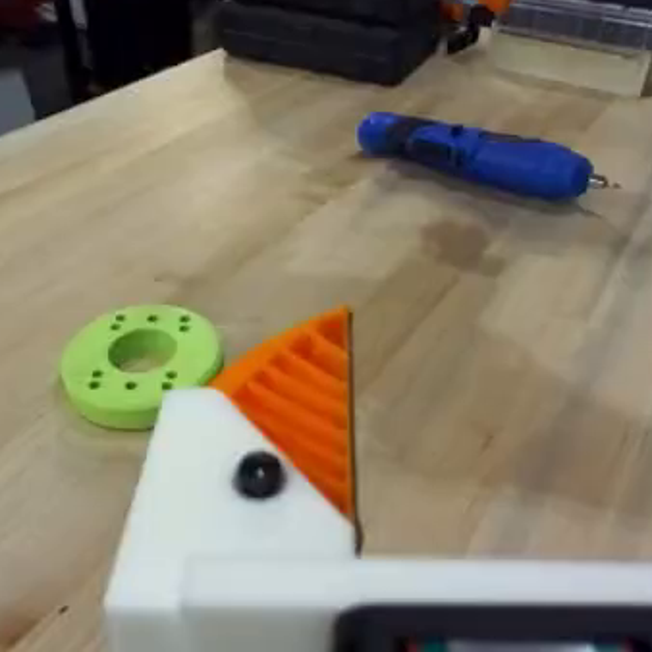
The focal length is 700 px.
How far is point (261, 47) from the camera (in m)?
0.822
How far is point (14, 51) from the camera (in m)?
1.526
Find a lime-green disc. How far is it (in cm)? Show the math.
Pixel: (143, 352)
Opposite edges: (78, 408), (196, 315)
Apparent size = √((196 - 78)² + (408 - 315)²) = 150 px
Physical size ≈ 8.8 cm
Depth = focal length · physical size / apparent size = 700 · 8.8 / 150 = 41.1 cm
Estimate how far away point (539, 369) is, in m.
0.429
